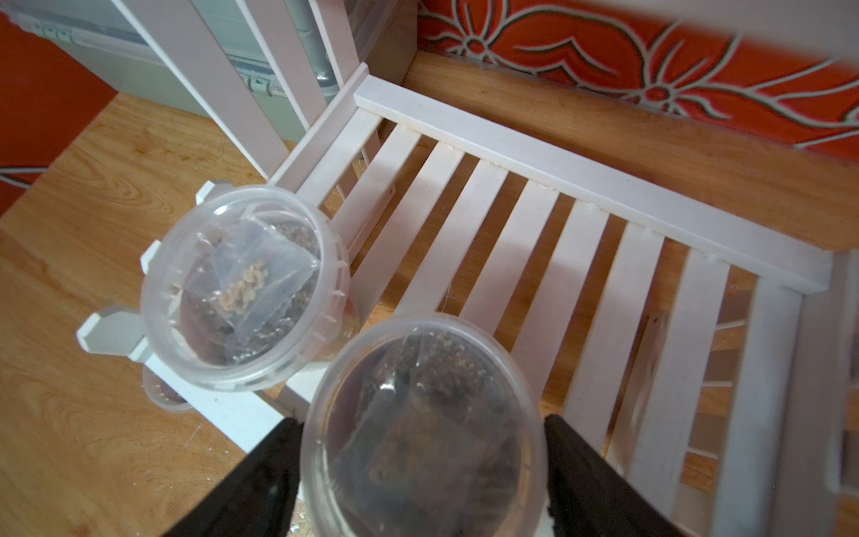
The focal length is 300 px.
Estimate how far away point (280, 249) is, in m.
0.112
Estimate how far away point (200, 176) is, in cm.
37.6
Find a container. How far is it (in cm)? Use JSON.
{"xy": [425, 441], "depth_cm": 8.6}
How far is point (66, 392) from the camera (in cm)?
29.6
